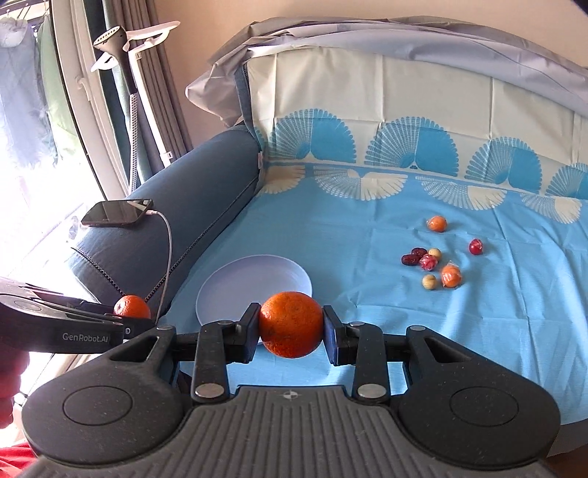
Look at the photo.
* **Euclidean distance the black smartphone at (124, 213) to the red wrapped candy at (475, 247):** 0.693 m
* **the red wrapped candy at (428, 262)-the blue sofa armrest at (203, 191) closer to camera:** the red wrapped candy
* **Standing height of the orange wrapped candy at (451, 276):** 0.029 m
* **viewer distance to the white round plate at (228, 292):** 0.486 m
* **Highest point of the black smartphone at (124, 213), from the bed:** 0.196 m
